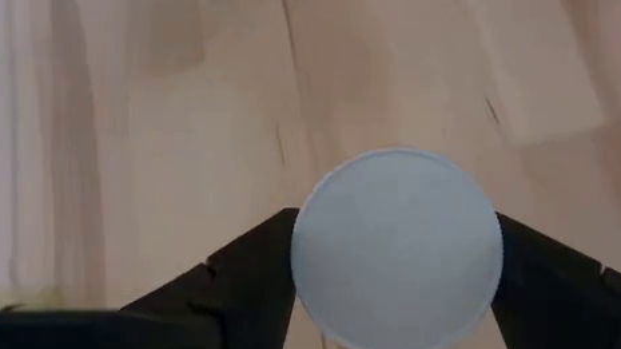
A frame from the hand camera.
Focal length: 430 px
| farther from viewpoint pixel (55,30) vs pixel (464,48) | pixel (55,30) |
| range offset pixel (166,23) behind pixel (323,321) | 15.0 cm |
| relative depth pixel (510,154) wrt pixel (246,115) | -3.7 cm |
